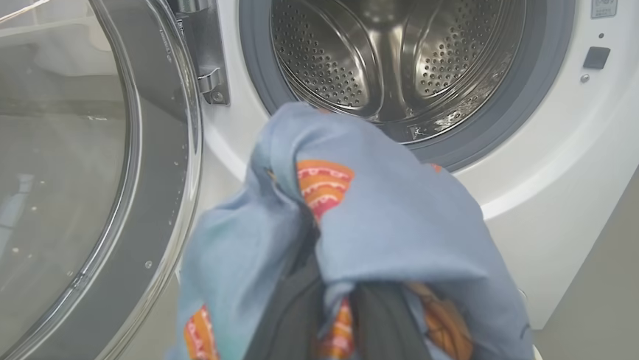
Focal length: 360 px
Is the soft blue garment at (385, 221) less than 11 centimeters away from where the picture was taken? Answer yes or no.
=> yes
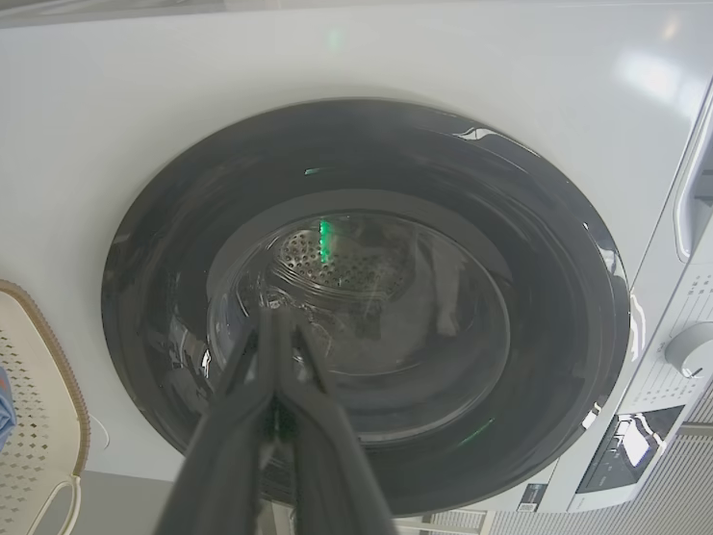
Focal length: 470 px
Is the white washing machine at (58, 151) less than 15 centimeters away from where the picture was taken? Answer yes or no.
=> no
